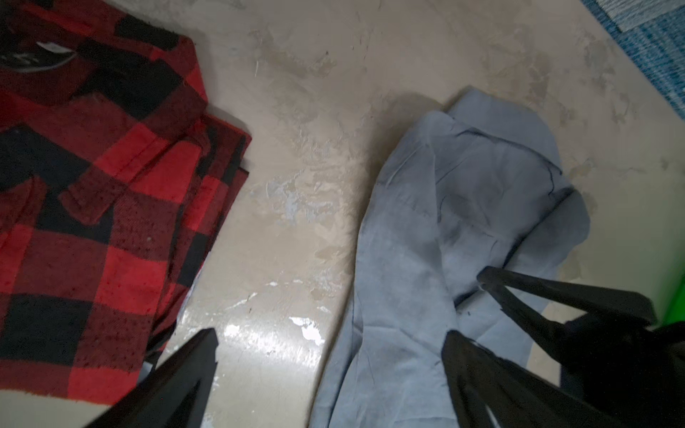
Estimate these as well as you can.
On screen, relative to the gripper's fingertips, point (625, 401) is lower.
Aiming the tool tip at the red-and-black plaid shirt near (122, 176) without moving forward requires 122 mm to the left and 39 mm up.
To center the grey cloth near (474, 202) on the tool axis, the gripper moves 163 mm to the right and 25 mm down.
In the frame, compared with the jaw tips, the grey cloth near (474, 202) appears higher.
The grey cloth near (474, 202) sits 238 mm from the gripper's fingertips.
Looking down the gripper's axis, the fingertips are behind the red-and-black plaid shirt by 77 mm.
